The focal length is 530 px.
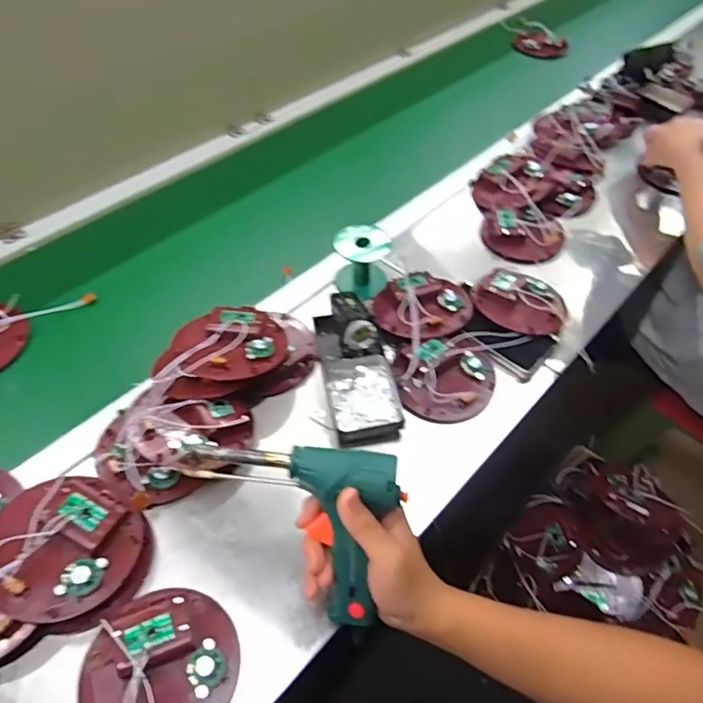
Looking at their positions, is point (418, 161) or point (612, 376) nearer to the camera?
point (612, 376)

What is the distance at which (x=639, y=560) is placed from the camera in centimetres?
76.4

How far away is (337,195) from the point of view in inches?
46.10

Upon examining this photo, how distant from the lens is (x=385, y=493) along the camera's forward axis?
0.406m

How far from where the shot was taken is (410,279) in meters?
0.682

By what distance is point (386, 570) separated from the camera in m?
0.392

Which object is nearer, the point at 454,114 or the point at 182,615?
the point at 182,615

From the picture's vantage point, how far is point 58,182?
114.5cm

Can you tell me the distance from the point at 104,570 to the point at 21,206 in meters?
0.922

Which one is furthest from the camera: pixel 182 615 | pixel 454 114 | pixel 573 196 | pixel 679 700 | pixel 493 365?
pixel 454 114

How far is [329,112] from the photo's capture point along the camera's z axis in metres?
1.085

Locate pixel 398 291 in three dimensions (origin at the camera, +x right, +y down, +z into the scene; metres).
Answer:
(0.062, -0.073, 0.664)

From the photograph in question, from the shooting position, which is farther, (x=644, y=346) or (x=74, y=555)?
(x=644, y=346)

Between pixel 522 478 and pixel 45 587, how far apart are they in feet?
2.467

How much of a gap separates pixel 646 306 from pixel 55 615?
93.8 centimetres

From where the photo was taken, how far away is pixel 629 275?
75.7 cm

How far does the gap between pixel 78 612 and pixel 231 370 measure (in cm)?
25.0

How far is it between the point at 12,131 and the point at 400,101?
757 millimetres

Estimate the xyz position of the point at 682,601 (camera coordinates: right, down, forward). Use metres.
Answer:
(0.501, 0.376, 0.763)

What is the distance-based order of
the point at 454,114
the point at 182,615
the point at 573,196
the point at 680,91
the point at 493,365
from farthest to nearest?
the point at 454,114, the point at 680,91, the point at 573,196, the point at 493,365, the point at 182,615

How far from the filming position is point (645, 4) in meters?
1.622

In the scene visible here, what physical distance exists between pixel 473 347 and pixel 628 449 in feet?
3.338

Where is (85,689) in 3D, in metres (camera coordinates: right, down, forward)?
(-0.207, 0.266, 0.419)
